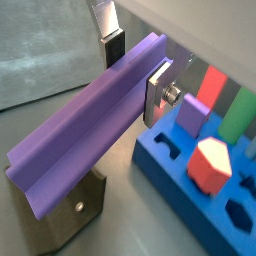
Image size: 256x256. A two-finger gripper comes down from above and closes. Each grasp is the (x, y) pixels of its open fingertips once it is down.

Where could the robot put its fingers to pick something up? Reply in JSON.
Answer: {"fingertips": [[186, 151], [228, 192]]}

